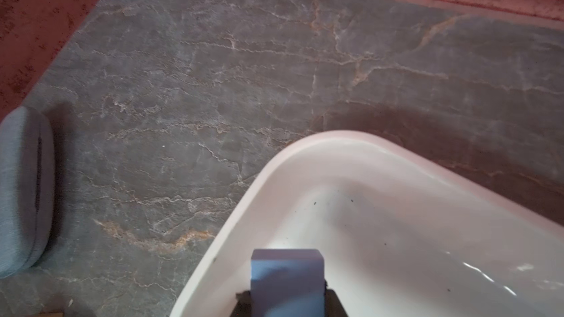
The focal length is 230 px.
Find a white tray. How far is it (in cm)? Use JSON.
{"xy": [472, 290], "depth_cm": 13.7}
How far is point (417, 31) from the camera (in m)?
0.200
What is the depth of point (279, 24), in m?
0.236
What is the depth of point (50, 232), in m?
0.211
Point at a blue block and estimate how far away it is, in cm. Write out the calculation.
Location: (286, 279)
Opposite edges: (250, 291), (324, 291)
Apparent size = 324 - 250 = 74 px
Real size ≈ 2.9 cm
Depth = focal length × real size / apparent size = 230 × 2.9 / 74 = 9.0 cm
